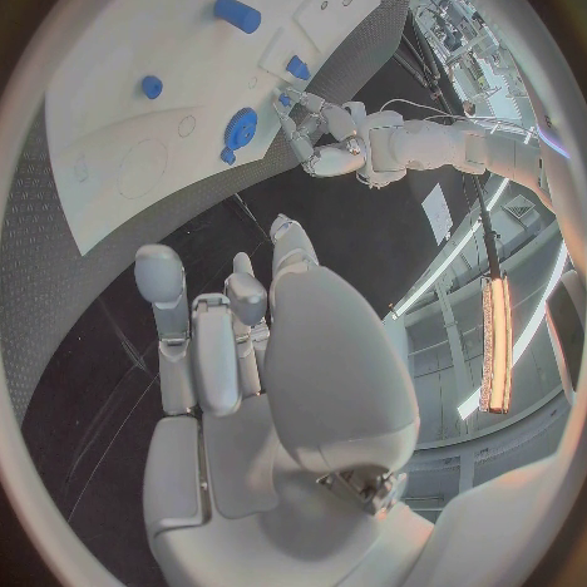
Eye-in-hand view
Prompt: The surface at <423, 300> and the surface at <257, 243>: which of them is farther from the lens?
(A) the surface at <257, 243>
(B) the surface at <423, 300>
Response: (B)

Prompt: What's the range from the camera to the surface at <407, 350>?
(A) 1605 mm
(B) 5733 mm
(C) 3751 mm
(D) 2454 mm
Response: (D)

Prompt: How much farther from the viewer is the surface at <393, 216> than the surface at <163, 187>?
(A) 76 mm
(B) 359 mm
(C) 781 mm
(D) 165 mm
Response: (C)

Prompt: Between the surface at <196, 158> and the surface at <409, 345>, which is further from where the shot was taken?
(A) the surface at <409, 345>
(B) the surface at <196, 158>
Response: (A)

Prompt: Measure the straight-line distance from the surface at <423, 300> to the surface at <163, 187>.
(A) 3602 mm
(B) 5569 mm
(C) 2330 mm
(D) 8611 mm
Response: (A)

